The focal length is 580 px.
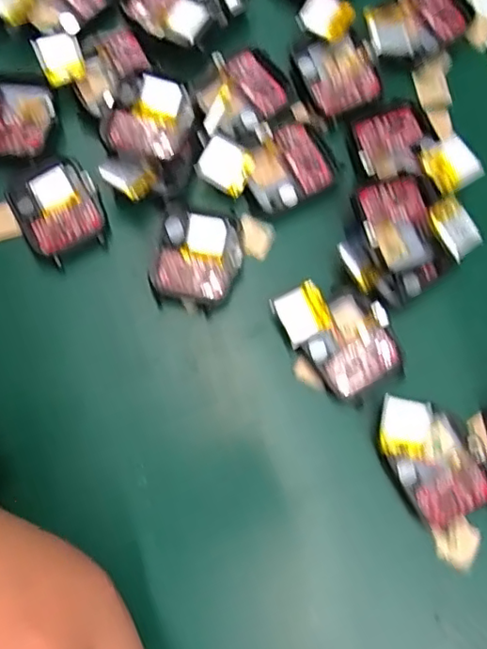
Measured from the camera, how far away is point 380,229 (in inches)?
10.09

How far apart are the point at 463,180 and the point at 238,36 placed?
12.6cm

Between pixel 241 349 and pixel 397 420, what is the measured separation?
0.247 ft

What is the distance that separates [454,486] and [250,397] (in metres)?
0.10

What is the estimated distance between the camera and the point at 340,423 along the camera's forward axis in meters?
0.26

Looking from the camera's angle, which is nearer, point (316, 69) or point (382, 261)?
point (382, 261)

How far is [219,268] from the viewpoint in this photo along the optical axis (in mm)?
261

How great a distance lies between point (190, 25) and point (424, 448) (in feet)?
0.72

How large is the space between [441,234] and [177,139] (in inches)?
4.90

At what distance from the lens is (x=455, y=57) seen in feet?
0.98

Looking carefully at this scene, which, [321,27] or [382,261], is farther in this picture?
[321,27]

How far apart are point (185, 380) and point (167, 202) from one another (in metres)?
0.08

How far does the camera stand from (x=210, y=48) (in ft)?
0.91

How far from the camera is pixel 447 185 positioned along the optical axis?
0.869 feet

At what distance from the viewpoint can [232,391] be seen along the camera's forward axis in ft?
0.87

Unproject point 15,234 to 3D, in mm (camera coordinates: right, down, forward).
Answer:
(-107, -42, 270)

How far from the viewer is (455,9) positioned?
0.30 metres

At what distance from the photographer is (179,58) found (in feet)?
0.91

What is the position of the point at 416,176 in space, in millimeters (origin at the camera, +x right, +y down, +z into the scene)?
(77, -66, 265)

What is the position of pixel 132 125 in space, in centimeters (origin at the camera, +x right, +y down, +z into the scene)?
(-5.1, -9.0, 26.7)

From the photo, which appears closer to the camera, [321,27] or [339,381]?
[339,381]
